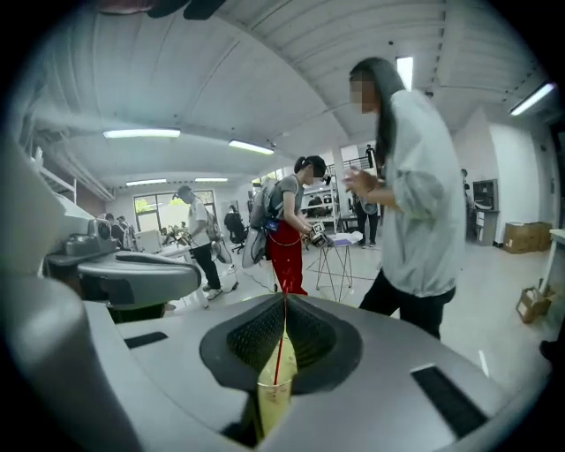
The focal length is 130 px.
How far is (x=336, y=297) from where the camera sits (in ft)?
4.869

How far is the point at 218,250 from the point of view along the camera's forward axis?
79.43 inches

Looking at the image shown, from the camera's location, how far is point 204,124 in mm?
2115

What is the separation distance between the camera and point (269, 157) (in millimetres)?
4271

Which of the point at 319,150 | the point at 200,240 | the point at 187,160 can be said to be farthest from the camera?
the point at 319,150

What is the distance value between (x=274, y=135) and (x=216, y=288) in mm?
3690

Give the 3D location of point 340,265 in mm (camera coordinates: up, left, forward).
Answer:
(-688, -1013, 2277)

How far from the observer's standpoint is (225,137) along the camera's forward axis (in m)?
2.604

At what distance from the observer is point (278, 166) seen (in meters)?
4.805

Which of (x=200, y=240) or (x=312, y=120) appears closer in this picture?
(x=200, y=240)

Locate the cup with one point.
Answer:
(274, 397)

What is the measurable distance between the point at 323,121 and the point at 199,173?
421.0cm

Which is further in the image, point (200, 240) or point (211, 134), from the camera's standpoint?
point (211, 134)

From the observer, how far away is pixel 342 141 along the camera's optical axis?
137.87 inches

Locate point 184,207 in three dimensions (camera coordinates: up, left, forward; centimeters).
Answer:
(85.7, 441.5, 506.8)

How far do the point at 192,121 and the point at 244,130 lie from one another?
1186mm

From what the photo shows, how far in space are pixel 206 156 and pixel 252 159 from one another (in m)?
1.480

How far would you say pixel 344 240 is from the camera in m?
1.225
